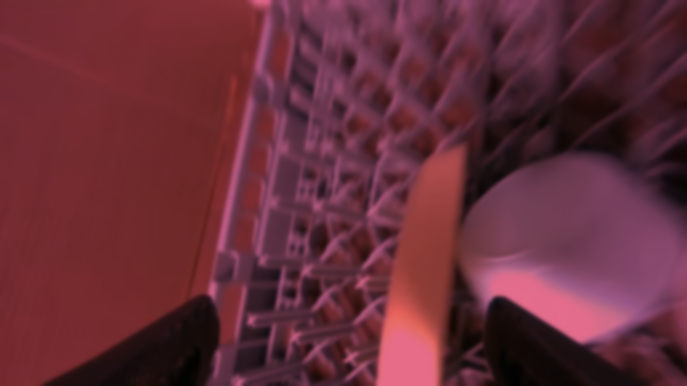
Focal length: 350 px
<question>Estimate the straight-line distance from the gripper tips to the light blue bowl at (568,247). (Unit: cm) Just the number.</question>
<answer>13.0</answer>
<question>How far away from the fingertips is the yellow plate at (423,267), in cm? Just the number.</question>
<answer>6.4</answer>
